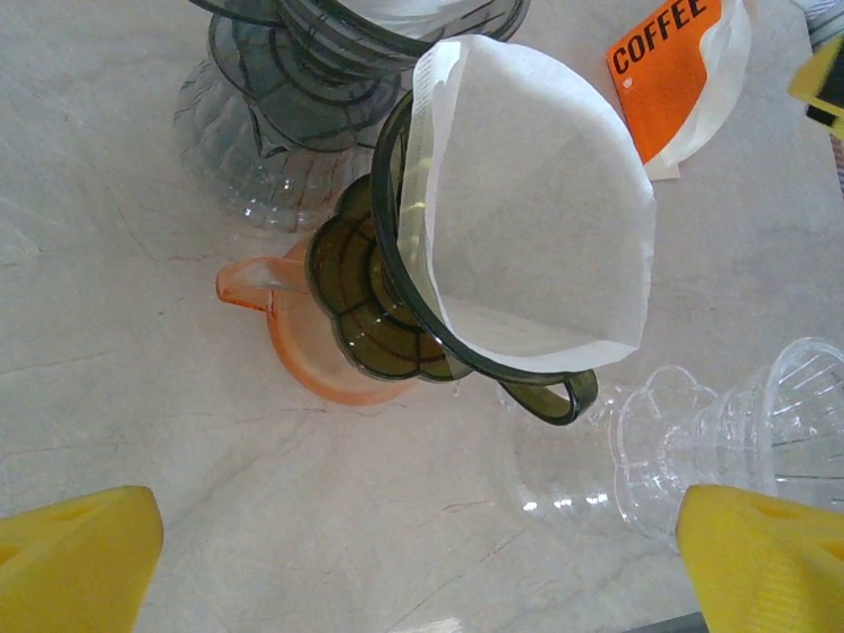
[request] Placing cropped thumbnails of the dark dripper located at [363, 282] and the seated filter located at [541, 212] side by side in their original left-to-right order, which would be at the left end, the seated filter located at [541, 212] or the dark dripper located at [363, 282]?
A) the dark dripper
B) the seated filter
[reply] A)
[request] To push the orange cup located at [297, 348] away from the gripper, which side of it should your hand go on, left or right, as seen from the camera?
A) right
B) left
[reply] A)
[request] Is the list [the dark dripper located at [363, 282], the seated filter located at [541, 212]] already sorted by image x from largest to smallest, with x growing rightward?
A) no
B) yes
[reply] A)
